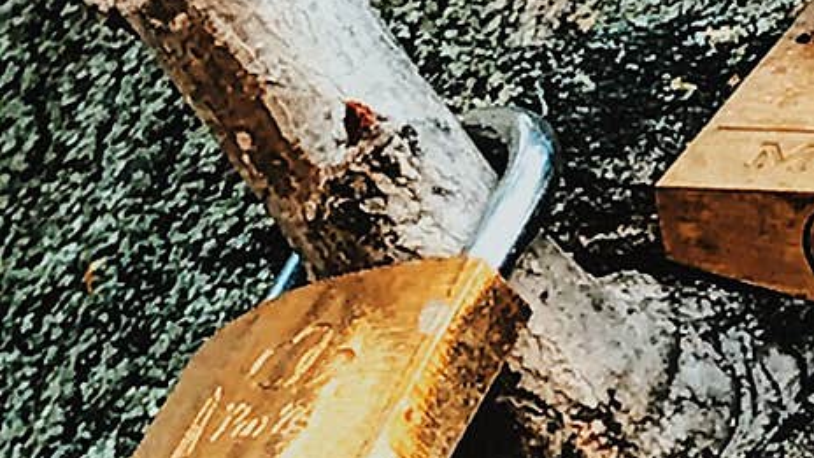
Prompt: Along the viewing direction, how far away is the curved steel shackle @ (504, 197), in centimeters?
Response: 32.2 cm

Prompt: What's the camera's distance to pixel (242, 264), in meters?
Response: 0.390 m

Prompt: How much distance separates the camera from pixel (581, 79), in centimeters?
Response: 36.8 cm

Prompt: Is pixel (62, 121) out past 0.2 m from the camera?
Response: yes

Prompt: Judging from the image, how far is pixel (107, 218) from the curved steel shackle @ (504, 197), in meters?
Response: 0.094 m

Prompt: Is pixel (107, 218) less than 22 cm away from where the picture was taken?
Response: no

